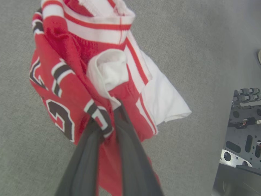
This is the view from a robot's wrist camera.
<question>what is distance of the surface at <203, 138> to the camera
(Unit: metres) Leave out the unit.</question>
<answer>0.216</answer>
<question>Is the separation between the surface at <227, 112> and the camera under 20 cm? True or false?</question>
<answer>false</answer>
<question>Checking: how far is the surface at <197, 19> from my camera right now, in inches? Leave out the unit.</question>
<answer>10.3</answer>
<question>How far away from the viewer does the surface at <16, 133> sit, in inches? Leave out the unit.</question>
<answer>5.8</answer>
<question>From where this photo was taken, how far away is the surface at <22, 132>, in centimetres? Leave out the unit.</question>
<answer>15.0</answer>
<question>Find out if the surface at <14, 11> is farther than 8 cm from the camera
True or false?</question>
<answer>true</answer>
